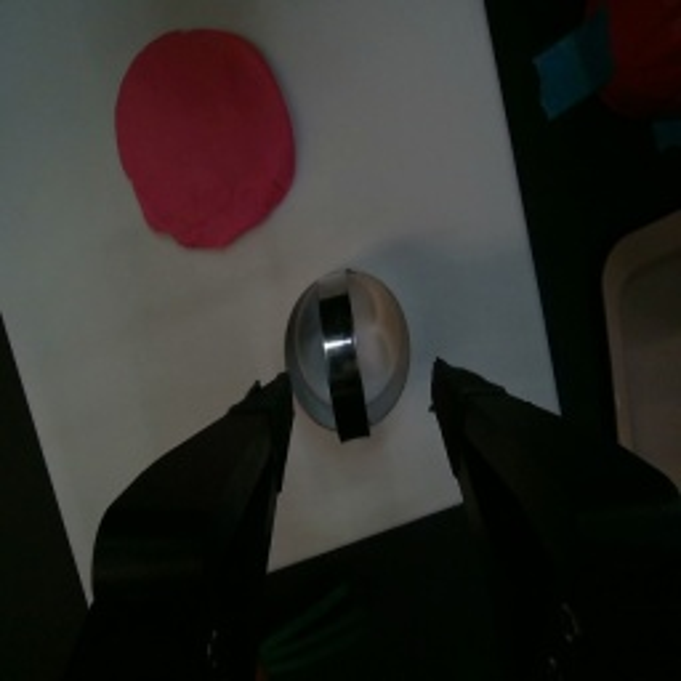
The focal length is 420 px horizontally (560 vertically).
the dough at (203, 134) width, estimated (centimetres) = 8.2
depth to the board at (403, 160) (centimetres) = 20.4
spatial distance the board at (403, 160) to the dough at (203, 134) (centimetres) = 9.8
